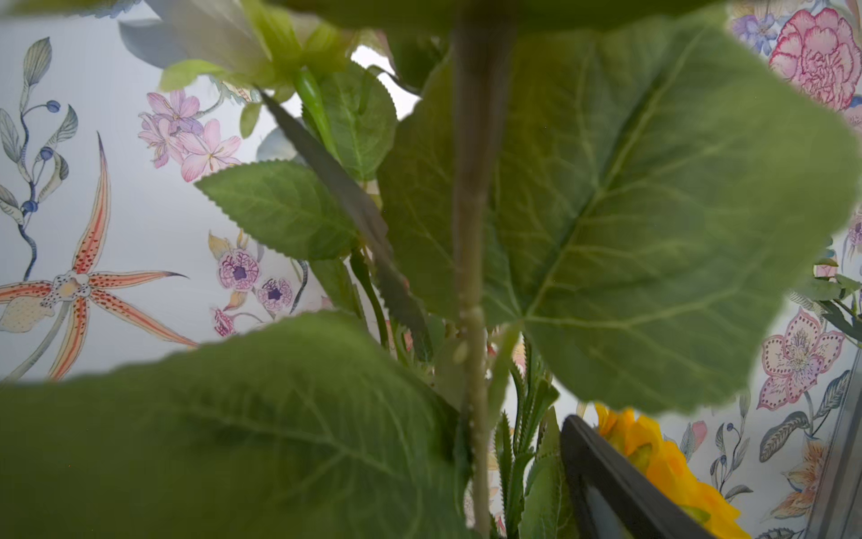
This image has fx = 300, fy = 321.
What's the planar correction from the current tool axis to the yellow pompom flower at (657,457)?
Go 9.3 centimeters to the right and 3.3 centimeters down.
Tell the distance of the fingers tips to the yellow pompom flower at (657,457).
It measures 10.0 centimeters.
